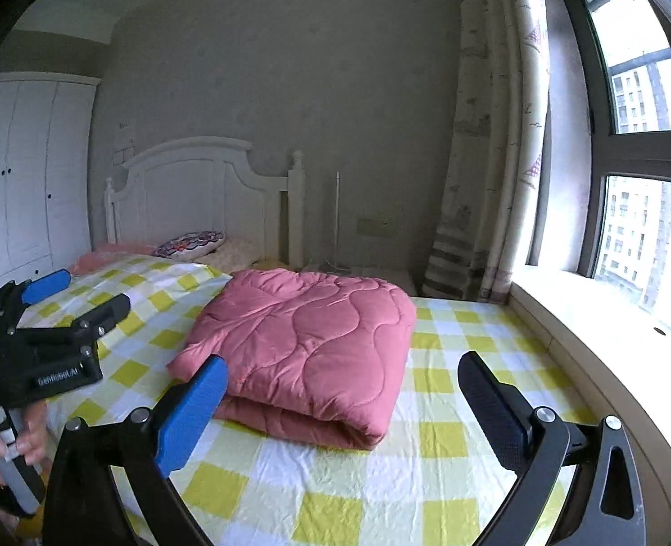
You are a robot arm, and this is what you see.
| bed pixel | [444, 436] |
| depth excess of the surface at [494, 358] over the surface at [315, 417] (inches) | 5.8 |
